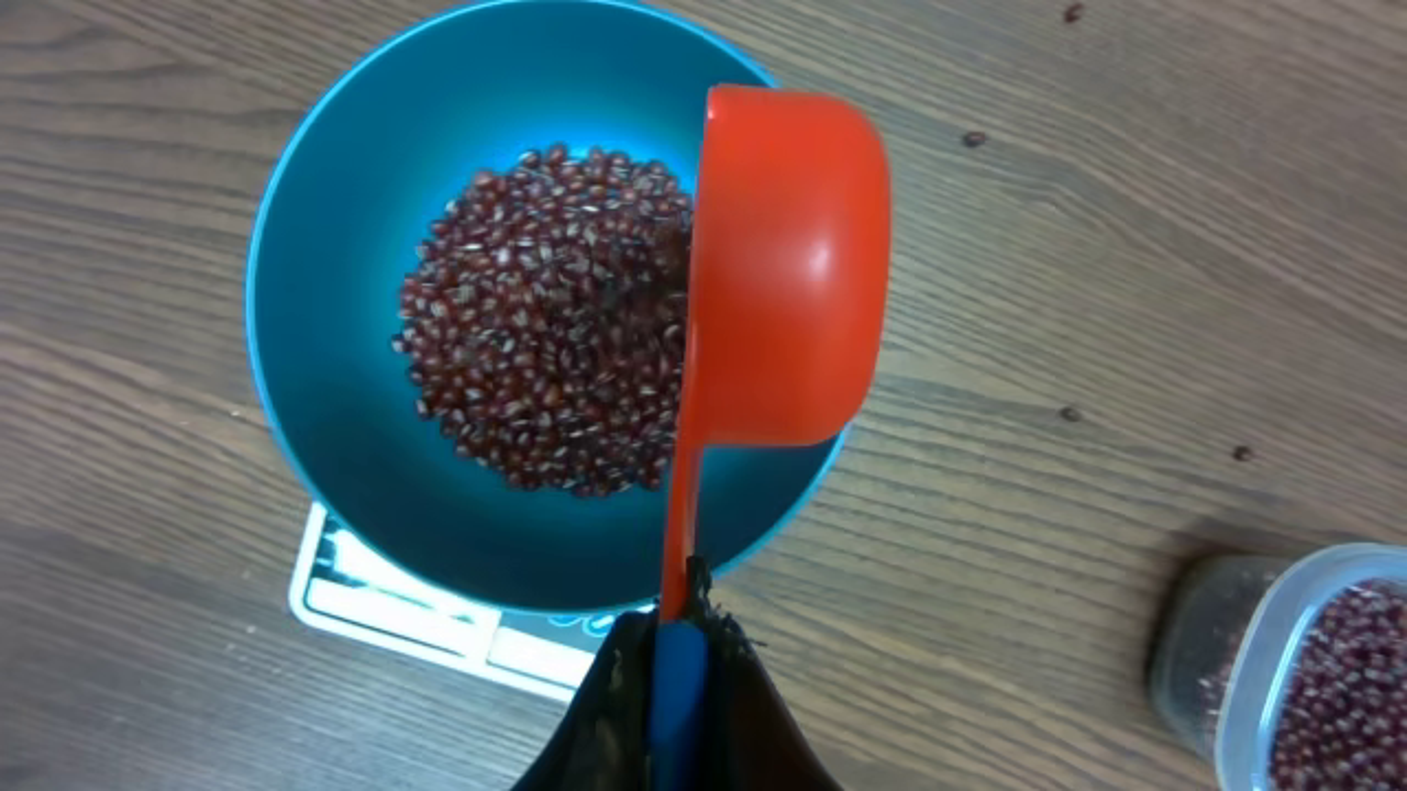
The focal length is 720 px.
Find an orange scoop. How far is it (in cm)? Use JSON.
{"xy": [788, 264], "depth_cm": 10.1}
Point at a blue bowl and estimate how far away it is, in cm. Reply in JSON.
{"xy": [515, 75], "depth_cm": 21.4}
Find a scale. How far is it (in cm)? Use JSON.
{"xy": [359, 600], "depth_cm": 27.3}
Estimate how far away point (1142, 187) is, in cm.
31.0
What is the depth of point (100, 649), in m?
0.281
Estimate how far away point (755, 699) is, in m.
0.069
